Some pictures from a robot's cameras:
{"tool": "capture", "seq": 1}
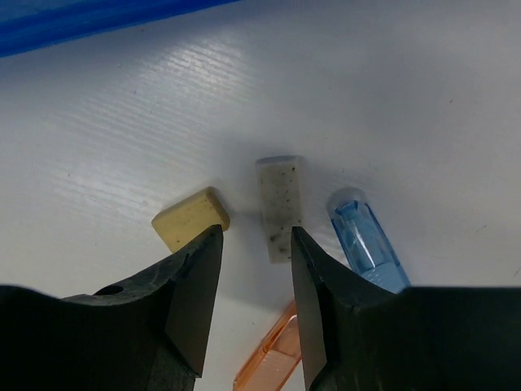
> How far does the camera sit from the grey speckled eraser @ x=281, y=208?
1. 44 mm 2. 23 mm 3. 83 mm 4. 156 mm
4
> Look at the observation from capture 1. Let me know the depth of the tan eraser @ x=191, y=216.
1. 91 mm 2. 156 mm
2
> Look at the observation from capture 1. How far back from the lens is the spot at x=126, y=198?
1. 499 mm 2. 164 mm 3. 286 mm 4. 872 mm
2
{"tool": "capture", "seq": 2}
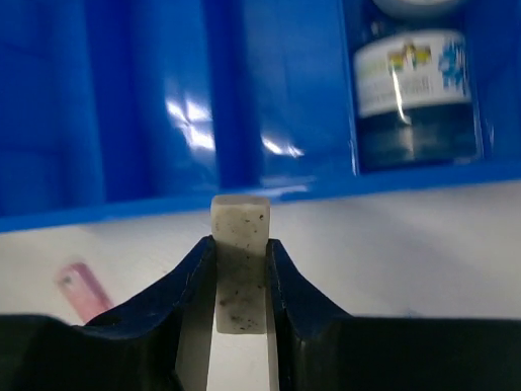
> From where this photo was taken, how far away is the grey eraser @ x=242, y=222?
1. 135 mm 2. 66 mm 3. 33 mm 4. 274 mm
1
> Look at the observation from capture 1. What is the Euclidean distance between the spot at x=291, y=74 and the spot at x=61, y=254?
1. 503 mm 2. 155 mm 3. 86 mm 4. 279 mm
2
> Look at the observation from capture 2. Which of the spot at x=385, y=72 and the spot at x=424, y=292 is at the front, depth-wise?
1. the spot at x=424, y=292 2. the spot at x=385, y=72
2
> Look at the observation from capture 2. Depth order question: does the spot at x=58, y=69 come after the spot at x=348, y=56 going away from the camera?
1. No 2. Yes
2
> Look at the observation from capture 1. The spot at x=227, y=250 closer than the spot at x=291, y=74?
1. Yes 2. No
2
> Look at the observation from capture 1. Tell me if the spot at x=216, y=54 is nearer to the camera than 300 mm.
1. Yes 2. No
1
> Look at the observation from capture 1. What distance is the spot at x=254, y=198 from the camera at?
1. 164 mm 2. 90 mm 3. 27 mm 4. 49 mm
1
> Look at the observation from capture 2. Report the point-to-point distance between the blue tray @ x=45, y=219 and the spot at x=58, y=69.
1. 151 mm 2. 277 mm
1
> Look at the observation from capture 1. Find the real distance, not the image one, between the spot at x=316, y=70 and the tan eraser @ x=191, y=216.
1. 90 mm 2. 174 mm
1
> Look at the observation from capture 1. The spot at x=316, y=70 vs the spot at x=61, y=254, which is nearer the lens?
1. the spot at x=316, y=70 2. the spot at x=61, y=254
1
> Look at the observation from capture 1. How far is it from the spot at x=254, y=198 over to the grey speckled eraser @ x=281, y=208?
16 mm
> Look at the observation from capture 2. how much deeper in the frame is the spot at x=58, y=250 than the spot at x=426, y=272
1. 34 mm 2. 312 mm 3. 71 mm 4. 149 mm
3
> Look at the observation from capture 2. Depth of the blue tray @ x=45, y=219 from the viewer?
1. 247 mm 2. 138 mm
1
